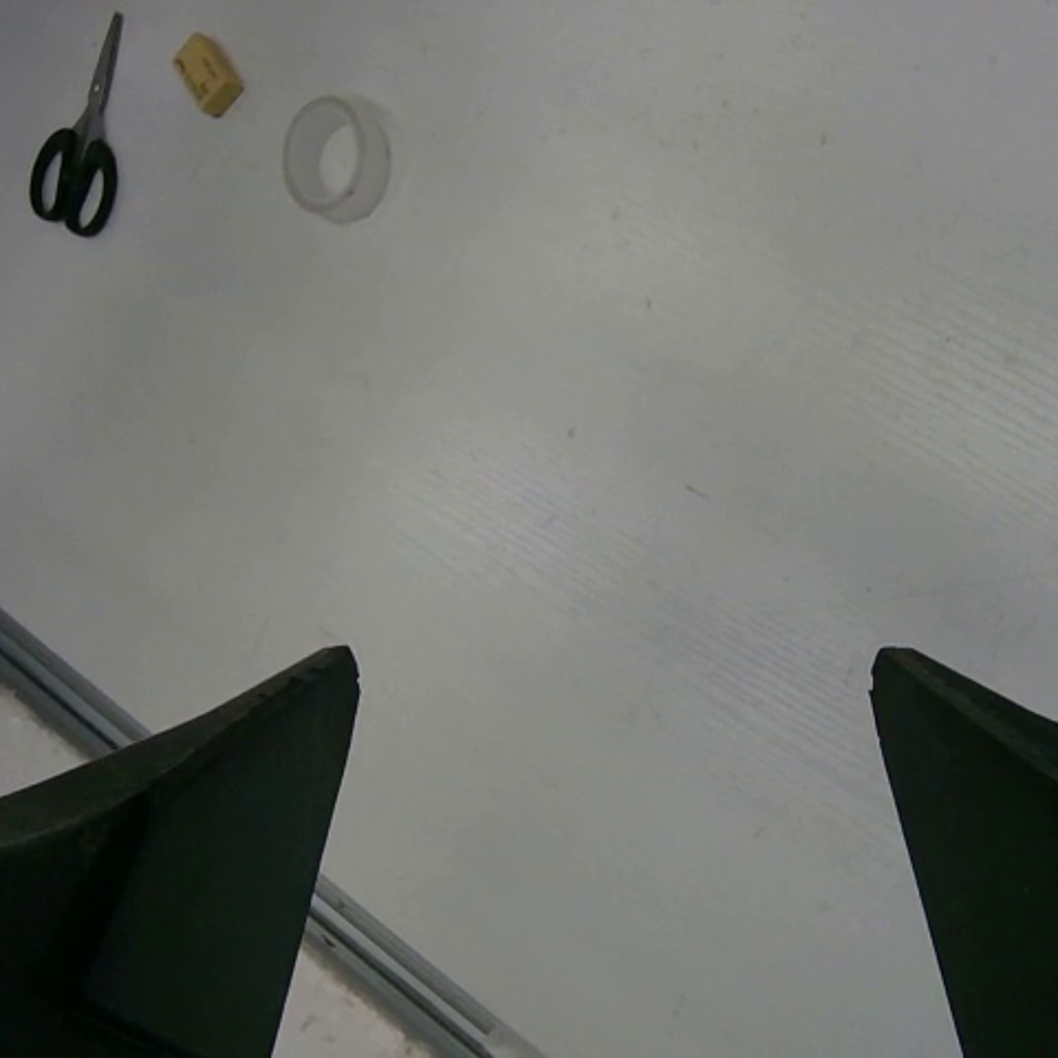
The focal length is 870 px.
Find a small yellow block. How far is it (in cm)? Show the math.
Pixel: (201, 60)
Edges: (187, 42), (228, 104)
Size in pixels = √((228 - 187)² + (104 - 42)²) = 74 px
Physical size ≈ 3.6 cm
Distance from the camera = focal length · physical size / size in pixels = 870 · 3.6 / 74 = 42.3 cm
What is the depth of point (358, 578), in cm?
42.8
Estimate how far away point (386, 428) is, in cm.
41.6
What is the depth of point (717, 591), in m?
0.365
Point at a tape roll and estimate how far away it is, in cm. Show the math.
Pixel: (329, 192)
Edges: (337, 95), (337, 221)
Size in pixels = 221 - 95 = 126 px
Physical size ≈ 5.6 cm
Distance from the camera = focal length · physical size / size in pixels = 870 · 5.6 / 126 = 38.7 cm
